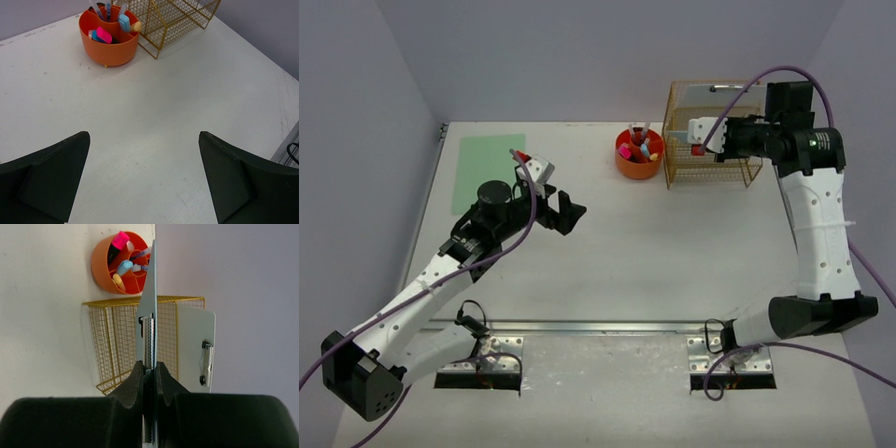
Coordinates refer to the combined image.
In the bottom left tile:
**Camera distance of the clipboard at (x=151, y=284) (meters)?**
0.147 meters

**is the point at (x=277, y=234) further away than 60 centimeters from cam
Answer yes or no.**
no

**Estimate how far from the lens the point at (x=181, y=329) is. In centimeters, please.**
44.2 centimeters

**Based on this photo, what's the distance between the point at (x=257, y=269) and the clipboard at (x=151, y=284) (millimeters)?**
406 millimeters

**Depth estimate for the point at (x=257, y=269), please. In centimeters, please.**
43.8 centimeters

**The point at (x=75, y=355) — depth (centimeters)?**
49.0 centimeters

